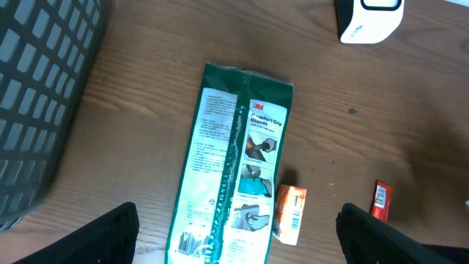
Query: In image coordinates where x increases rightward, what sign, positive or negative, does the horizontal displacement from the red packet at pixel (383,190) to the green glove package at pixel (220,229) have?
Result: negative
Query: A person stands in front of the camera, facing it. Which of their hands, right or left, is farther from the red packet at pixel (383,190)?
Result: right
